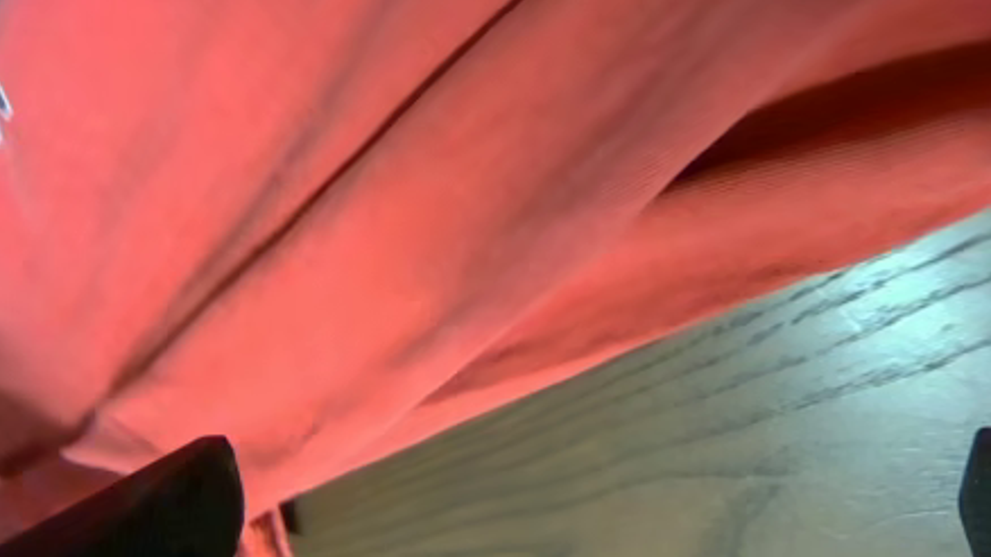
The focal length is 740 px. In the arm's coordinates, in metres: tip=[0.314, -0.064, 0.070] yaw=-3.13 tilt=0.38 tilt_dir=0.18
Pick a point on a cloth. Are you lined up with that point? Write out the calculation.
Cloth: pixel (478, 87)
Where the gripper would land: (729, 226)
Gap right in the picture ≈ -0.061 m
Gap up in the picture ≈ 0.024 m
Picture right, in the arm's axes = (cos(yaw), sin(yaw)) = (cos(-3.13), sin(-3.13)) = (-1.000, -0.012)
Picture up, in the arm's axes = (-sin(yaw), cos(yaw)) = (0.012, -1.000)
Move = gap right * picture right + gap up * picture up = -0.061 * (-1.000, -0.012) + 0.024 * (0.012, -1.000) = (0.061, -0.023) m
New position = tip + move = (0.314, -0.064) + (0.061, -0.023) = (0.375, -0.087) m
Length of the move = sqrt(0.061^2 + (-0.023)^2) = 0.065 m
Lined up (within 0.02 m)? 0.065 >= 0.02, so no
